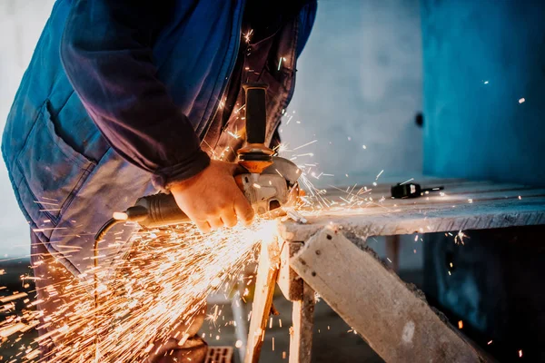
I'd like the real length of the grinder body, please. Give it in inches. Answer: 10.2
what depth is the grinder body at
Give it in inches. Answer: 30.8
